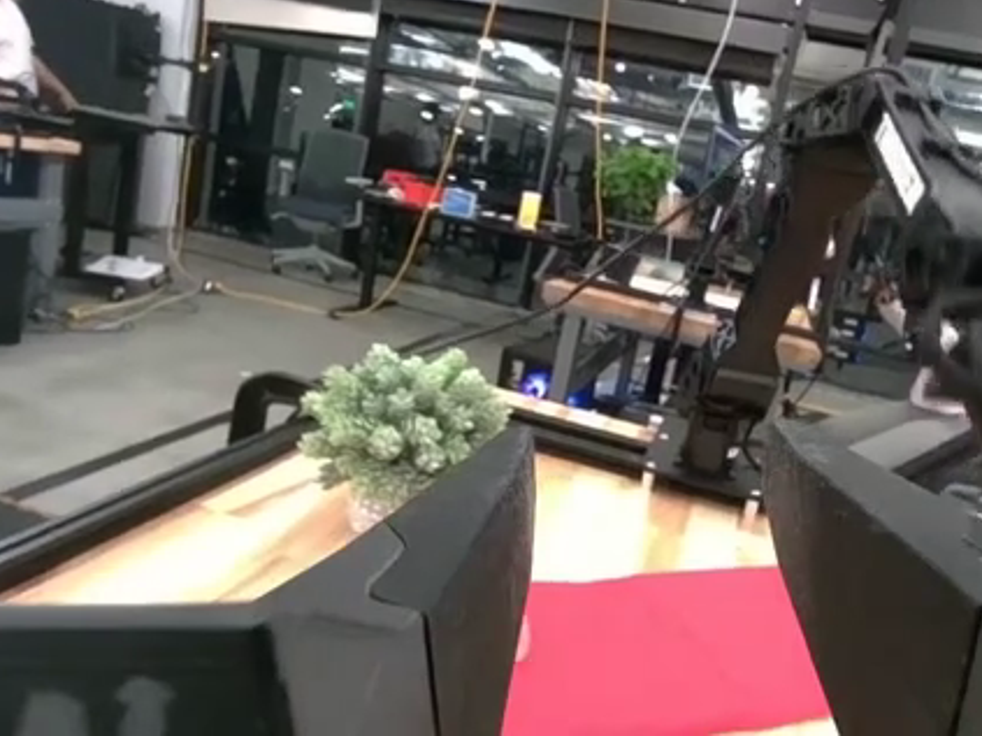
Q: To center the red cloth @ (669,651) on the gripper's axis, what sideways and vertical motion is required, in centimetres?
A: right by 4.9 centimetres, down by 30.6 centimetres
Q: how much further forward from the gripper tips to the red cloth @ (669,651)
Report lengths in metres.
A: 0.286 metres
